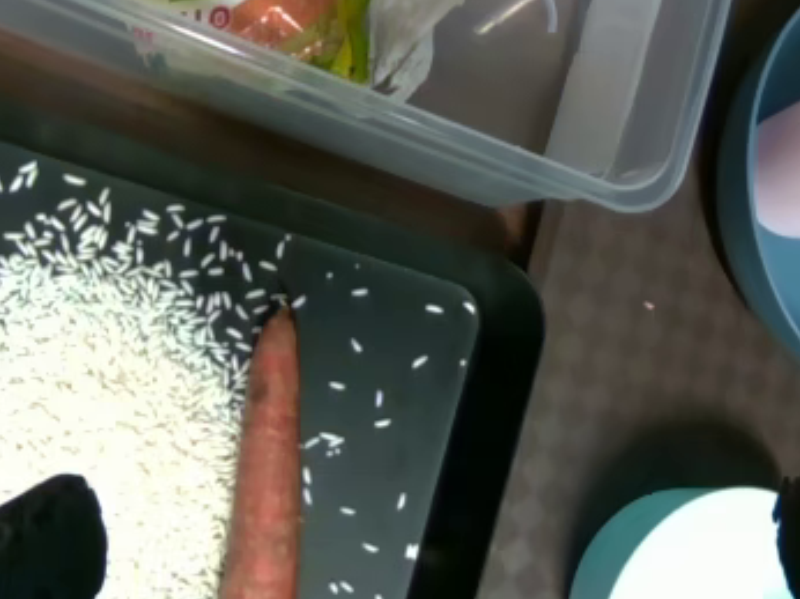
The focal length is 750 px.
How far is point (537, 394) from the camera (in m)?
0.31
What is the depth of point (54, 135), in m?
0.26
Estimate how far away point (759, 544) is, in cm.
31.4
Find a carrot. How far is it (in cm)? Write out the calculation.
Pixel: (257, 590)
Endpoints: (237, 484), (300, 490)
Size in the image = √((300 - 237)² + (490 - 484)²) = 63 px
Physical size ≈ 2.1 cm
Distance = focal length · physical size / size in the image = 750 · 2.1 / 63 = 25.0 cm
